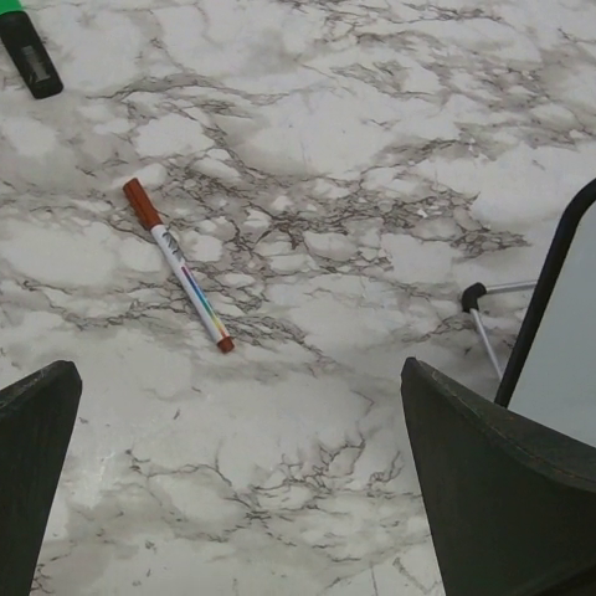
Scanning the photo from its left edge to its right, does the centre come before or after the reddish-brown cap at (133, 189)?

After.

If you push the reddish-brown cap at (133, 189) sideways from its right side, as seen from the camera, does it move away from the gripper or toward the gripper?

Away from the gripper.

